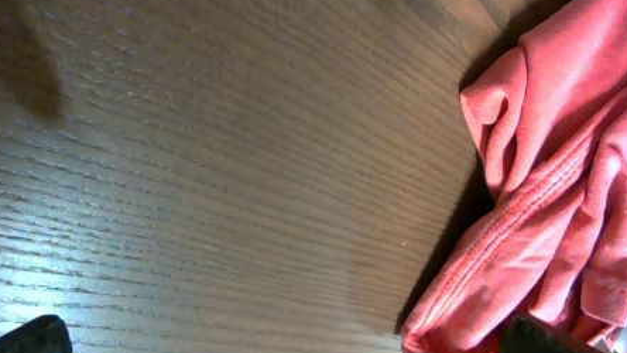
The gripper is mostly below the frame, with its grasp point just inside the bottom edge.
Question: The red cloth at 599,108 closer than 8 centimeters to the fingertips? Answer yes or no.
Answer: no

